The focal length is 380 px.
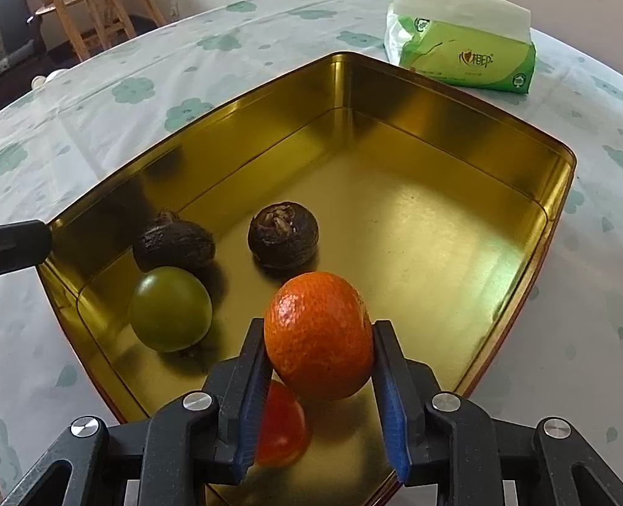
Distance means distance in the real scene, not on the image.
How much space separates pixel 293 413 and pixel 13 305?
18.3cm

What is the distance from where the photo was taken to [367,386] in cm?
15.1

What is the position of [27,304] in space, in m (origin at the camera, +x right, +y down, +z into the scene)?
(-0.167, 0.033, 0.176)

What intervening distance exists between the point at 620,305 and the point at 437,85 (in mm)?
175

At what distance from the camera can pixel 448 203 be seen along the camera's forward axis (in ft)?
0.696

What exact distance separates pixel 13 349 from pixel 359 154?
0.807ft

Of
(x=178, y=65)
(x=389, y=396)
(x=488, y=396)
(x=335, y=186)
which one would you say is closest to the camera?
(x=389, y=396)

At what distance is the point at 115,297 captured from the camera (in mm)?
179

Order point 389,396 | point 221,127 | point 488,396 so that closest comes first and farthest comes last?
point 389,396 < point 488,396 < point 221,127

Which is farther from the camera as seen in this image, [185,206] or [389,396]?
[185,206]

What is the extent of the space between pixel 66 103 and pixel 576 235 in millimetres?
473

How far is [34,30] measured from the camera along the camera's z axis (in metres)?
1.363

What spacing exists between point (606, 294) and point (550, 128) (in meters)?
0.166

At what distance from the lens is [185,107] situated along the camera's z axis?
0.290 meters

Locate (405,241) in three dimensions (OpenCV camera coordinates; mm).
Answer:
(50, -6, 197)

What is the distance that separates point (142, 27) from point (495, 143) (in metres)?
2.270

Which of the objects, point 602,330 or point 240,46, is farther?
point 240,46

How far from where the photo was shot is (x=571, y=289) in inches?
6.81

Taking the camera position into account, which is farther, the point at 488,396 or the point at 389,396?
the point at 488,396

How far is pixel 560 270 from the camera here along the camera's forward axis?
0.181 meters

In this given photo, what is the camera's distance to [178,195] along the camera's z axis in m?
0.206

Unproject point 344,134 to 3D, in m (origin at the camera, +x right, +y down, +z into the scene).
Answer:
(0.023, -0.083, 0.254)

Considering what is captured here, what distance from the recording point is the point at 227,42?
1.240ft
